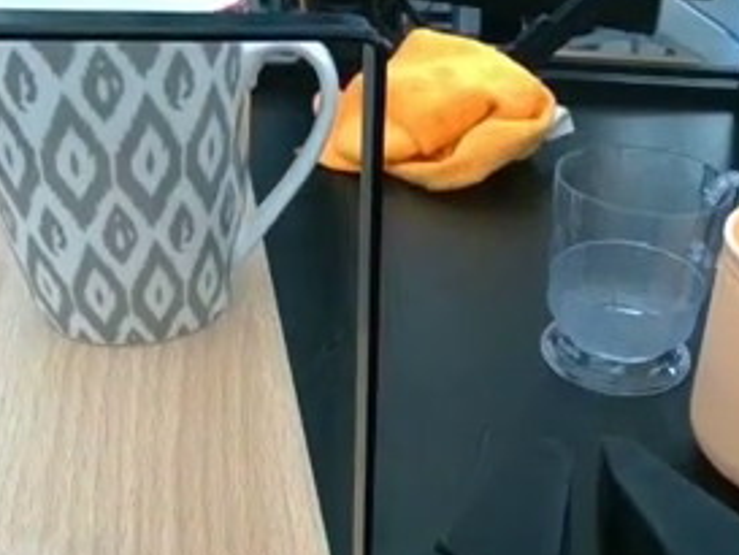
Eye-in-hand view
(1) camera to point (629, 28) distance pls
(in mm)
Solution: 937
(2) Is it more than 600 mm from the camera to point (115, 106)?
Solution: No.
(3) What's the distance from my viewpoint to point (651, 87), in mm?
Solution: 722
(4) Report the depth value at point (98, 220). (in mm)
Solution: 273
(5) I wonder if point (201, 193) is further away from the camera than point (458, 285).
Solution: No.
